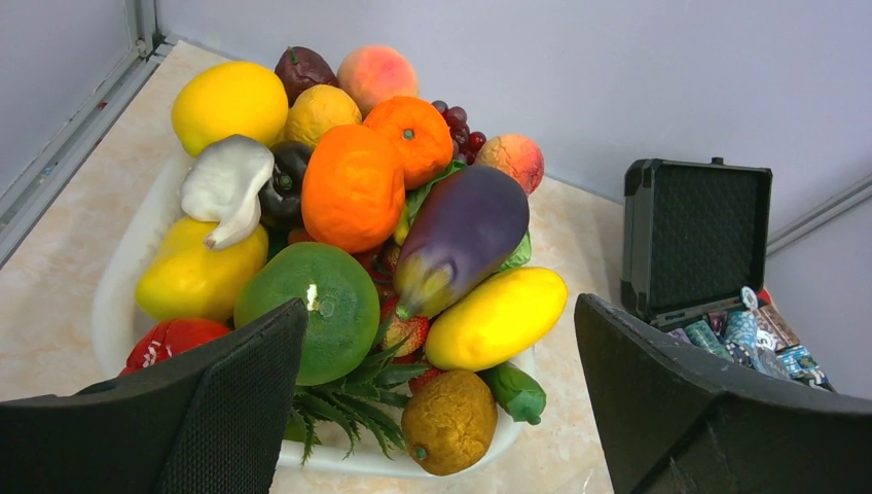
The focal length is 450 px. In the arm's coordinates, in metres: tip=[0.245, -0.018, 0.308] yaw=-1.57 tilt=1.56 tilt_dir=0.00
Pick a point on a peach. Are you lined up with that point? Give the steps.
Peach: at (510, 151)
Where the gripper would land if lowered straight down: (342, 429)
Error right in the image ~ 0.104 m
Error up in the image ~ 0.239 m
Image right, in the arm's axes = (cos(yaw), sin(yaw)) = (cos(-1.57), sin(-1.57)) = (0.001, -1.000)
Image up, in the arm's axes = (-sin(yaw), cos(yaw)) = (1.000, 0.001)
Move = error right * image right + error up * image up = 0.104 * (0.001, -1.000) + 0.239 * (1.000, 0.001) = (0.239, -0.104) m
Target = tip + move = (0.245, -0.018) + (0.239, -0.104) = (0.484, -0.122) m
Length of the move = sqrt(0.239**2 + (-0.104)**2) = 0.261 m
Lined up (within 0.02 m)? 0.261 >= 0.02, so no
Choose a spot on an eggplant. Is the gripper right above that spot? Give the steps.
Eggplant: at (470, 223)
Where the gripper would land if lowered straight down: (342, 429)
Error right in the image ~ 0.048 m
Error up in the image ~ 0.112 m
Image right, in the arm's axes = (cos(yaw), sin(yaw)) = (cos(-1.57), sin(-1.57)) = (0.001, -1.000)
Image up, in the arm's axes = (-sin(yaw), cos(yaw)) = (1.000, 0.001)
Move = error right * image right + error up * image up = 0.048 * (0.001, -1.000) + 0.112 * (1.000, 0.001) = (0.112, -0.048) m
Target = tip + move = (0.245, -0.018) + (0.112, -0.048) = (0.357, -0.066) m
Length of the move = sqrt(0.112**2 + (-0.048)**2) = 0.122 m
Lined up (within 0.02 m)? 0.122 >= 0.02, so no
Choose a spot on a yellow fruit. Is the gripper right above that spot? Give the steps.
Yellow fruit: at (231, 102)
Where the gripper would land if lowered straight down: (342, 429)
Error right in the image ~ -0.114 m
Error up in the image ~ 0.179 m
Image right, in the arm's axes = (cos(yaw), sin(yaw)) = (cos(-1.57), sin(-1.57)) = (0.001, -1.000)
Image up, in the arm's axes = (-sin(yaw), cos(yaw)) = (1.000, 0.001)
Move = error right * image right + error up * image up = -0.114 * (0.001, -1.000) + 0.179 * (1.000, 0.001) = (0.179, 0.114) m
Target = tip + move = (0.245, -0.018) + (0.179, 0.114) = (0.424, 0.096) m
Length of the move = sqrt(0.179**2 + 0.114**2) = 0.212 m
Lined up (within 0.02 m)? 0.212 >= 0.02, so no
